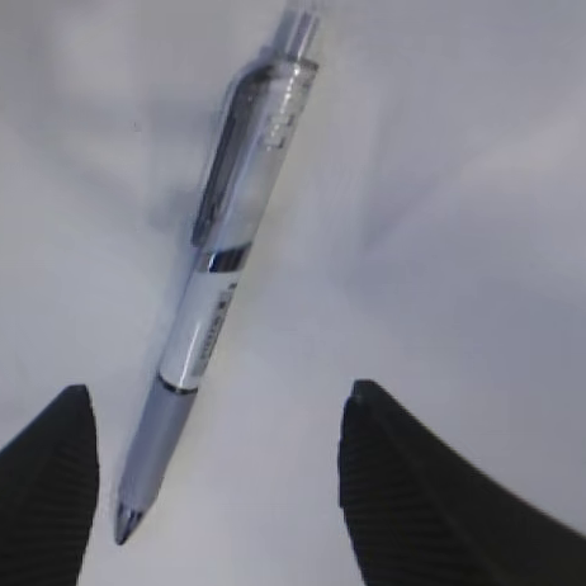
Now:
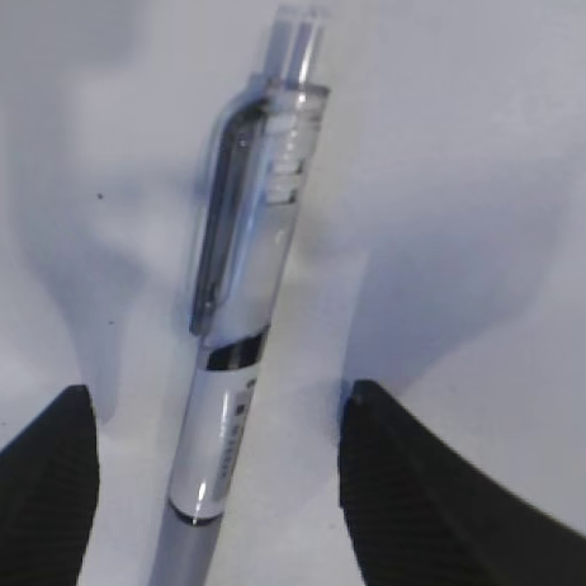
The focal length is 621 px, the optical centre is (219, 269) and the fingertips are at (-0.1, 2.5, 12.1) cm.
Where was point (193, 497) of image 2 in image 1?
[178, 371]
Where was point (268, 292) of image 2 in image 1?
[255, 214]
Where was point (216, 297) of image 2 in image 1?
[215, 215]
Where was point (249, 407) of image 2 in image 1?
[229, 305]
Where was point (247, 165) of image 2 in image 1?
[251, 115]
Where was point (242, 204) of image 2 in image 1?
[244, 145]
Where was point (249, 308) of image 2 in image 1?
[239, 225]
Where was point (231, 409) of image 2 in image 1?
[214, 303]
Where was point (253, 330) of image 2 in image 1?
[239, 243]
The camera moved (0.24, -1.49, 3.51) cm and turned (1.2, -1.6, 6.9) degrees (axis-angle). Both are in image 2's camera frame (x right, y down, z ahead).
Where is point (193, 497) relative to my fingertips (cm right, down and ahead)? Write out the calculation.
In image 1: (178, 371)
Lens distortion: small
With the camera's turn undone = (178, 371) rotated by (-1.2, 1.6, -6.9) degrees = (209, 387)
Shift in y = 387 - 497 = -110 px
Pixels from centre = 387 - 269 = 118 px
Depth = (focal length · move down - pixels from centre · move ahead) / shift = (621 · (-1.49) - 118 · 3.51) / (-110) = (-925.29 - 414.18) / (-110) = -1339.47 / (-110) = 12.2 cm
Right of the camera = (x - centre x) · depth / focal length = (193 - 219) · 12.2 / 621 = -0.5 cm
Down from the camera = (y - centre y) · depth / focal length = (497 - 269) · 12.2 / 621 = 4.5 cm
Offset = (right, down, depth) - fingertips = (-0.5, 4.5, 12.2) - (-0.1, 2.5, 12.1) = (-0.4, 2.0, 0.1) cm
If I closed now, would that point be between the fingertips? maybe
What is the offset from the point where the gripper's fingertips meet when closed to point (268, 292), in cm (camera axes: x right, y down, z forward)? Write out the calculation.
In image 1: (255, 214)
Lens distortion: small
With the camera's turn undone = (255, 214) rotated by (-1.2, 1.6, -6.9) degrees = (266, 222)
Shift in y = 222 - 292 = -70 px
Pixels from centre = 222 - 269 = -47 px
Depth = (focal length · move down - pixels from centre · move ahead) / shift = (621 · (-1.49) - (-47) · 3.51) / (-70) = (-925.29 - (-164.97)) / (-70) = -760.32 / (-70) = 10.9 cm
Right of the camera = (x - centre x) · depth / focal length = (268 - 219) · 10.9 / 621 = 0.9 cm
Down from the camera = (y - centre y) · depth / focal length = (292 - 269) · 10.9 / 621 = 0.4 cm
Offset = (right, down, depth) - fingertips = (0.9, 0.4, 10.9) - (-0.1, 2.5, 12.1) = (1.0, -2.1, -1.2) cm
If I closed now, would that point be between the fingertips? no
